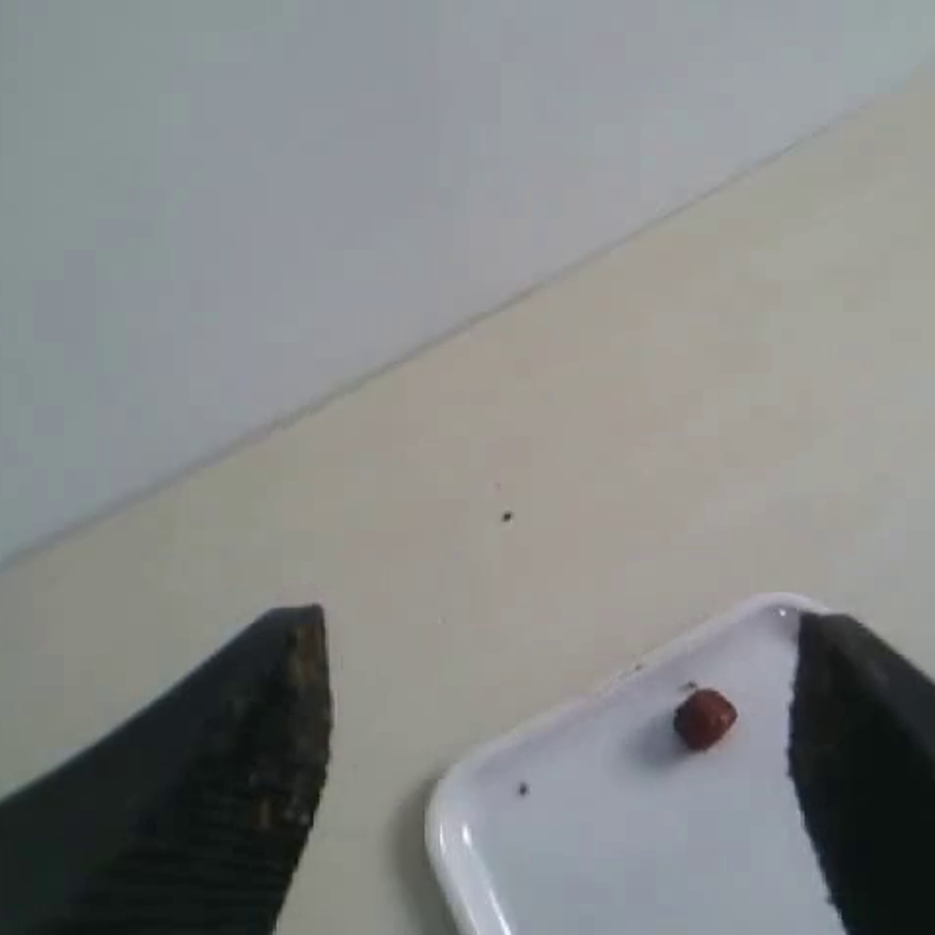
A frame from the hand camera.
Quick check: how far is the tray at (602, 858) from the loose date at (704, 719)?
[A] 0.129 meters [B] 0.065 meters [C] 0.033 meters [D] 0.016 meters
[B] 0.065 meters
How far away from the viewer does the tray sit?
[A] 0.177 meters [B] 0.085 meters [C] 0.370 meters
[C] 0.370 meters
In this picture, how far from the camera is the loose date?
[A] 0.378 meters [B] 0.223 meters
[A] 0.378 meters
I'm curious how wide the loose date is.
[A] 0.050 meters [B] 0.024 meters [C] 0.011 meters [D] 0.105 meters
[B] 0.024 meters
